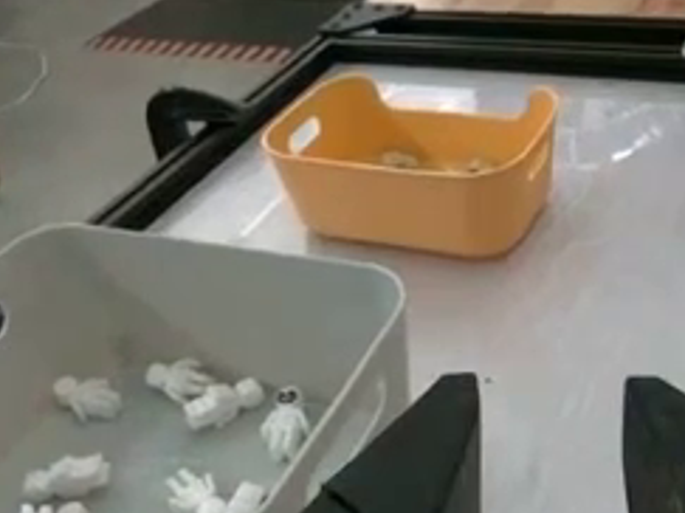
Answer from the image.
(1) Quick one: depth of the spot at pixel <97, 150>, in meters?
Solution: 2.699 m
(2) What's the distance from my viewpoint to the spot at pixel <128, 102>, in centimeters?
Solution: 291.9 cm
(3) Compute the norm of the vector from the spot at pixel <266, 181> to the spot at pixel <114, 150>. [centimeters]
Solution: 217.6 cm
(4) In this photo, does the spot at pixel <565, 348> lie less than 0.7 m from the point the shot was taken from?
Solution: yes
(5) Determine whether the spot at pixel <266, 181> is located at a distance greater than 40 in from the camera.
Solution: no
